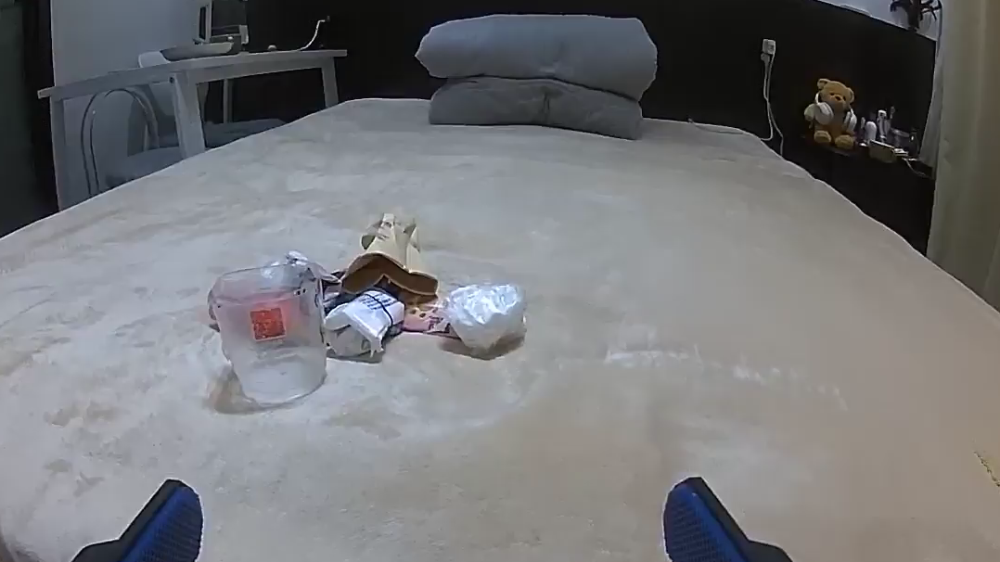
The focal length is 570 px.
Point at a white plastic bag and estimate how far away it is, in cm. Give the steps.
Location: (488, 315)
Opposite edges: (446, 318), (524, 318)
Span in the image = 524 - 446 = 78 px
Physical span ≈ 5.7 cm
Depth = focal length × physical span / span in the image = 570 × 5.7 / 78 = 41.7 cm
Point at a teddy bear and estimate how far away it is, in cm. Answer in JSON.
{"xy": [833, 119], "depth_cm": 156.4}
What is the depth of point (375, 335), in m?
0.39
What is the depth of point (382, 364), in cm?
39.4
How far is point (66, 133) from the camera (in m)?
1.37
